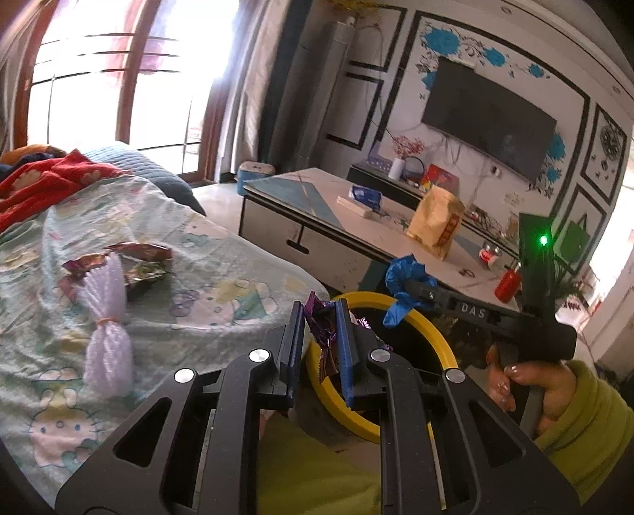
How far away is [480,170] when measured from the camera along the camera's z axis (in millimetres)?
1789

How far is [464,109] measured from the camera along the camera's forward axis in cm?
161.3

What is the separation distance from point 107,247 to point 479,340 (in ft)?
3.651

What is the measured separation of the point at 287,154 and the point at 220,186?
2.440 feet

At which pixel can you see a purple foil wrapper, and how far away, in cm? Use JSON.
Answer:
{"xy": [323, 337], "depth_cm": 11.2}

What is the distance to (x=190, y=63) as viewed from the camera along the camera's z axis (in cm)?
124.9

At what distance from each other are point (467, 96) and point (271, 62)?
1705 millimetres

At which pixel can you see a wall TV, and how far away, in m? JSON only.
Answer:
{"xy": [487, 119], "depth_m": 1.529}

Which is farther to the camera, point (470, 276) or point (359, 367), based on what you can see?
point (470, 276)

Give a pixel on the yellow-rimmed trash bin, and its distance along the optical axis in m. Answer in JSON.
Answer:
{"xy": [432, 329], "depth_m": 0.409}

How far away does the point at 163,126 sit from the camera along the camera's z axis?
4.650ft

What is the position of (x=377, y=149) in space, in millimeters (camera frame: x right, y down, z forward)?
(589, -1017, 2214)

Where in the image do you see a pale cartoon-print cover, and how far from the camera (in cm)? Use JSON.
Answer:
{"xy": [206, 301], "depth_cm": 26.2}

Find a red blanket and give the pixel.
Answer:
(52, 178)

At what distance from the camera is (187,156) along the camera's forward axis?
177.3 cm

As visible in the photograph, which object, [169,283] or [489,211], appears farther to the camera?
[489,211]

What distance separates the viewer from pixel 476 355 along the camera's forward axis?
79.4 centimetres

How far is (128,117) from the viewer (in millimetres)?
1064

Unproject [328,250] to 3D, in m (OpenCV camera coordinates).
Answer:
(0.043, -0.006, 0.921)

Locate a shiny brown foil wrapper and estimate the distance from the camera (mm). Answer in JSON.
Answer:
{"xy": [139, 266], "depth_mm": 252}

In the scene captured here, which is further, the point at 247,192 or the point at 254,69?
the point at 254,69

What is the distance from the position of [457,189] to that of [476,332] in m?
1.651

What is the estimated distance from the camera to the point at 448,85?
5.211ft
